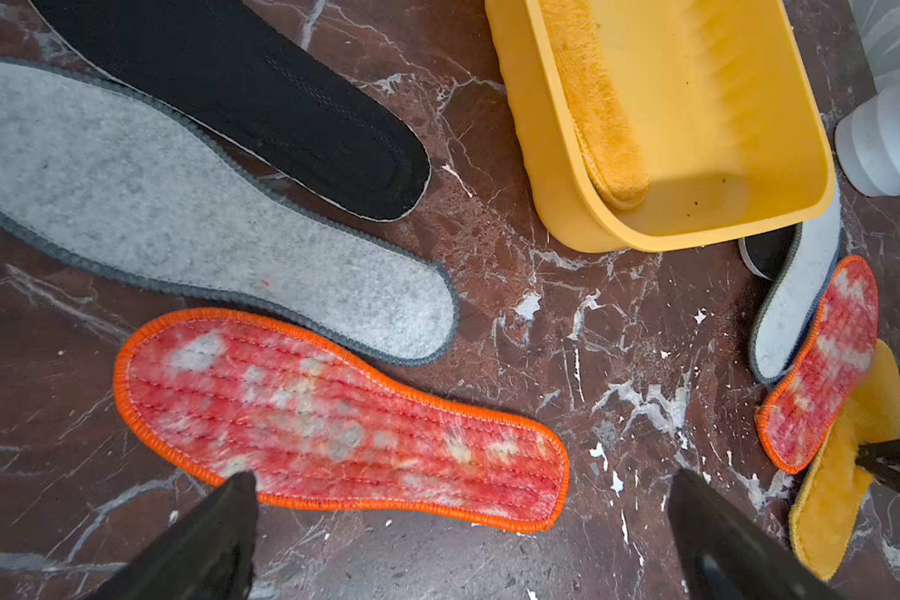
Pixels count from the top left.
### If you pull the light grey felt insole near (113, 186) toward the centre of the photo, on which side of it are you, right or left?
right

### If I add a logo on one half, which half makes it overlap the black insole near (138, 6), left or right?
left

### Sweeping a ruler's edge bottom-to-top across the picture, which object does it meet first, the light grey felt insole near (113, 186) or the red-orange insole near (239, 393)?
the red-orange insole

